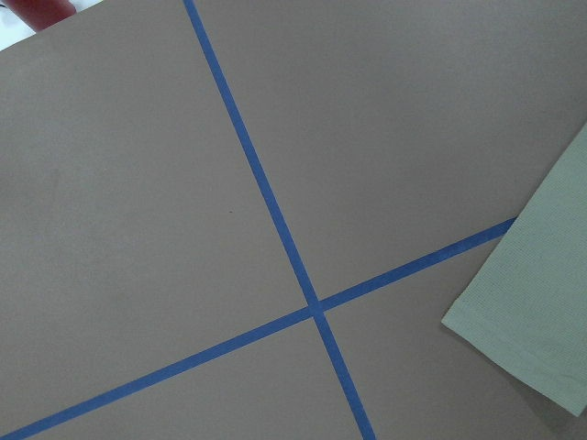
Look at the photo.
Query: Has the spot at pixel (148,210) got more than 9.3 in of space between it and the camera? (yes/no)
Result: Yes.
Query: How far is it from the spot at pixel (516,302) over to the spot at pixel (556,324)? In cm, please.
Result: 3.4 cm.
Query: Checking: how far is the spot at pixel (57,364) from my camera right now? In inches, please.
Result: 15.6 in.
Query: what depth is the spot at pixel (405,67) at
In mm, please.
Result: 408 mm.
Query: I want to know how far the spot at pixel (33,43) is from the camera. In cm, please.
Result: 47.2 cm.
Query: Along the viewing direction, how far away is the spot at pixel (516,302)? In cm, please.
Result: 35.2 cm.
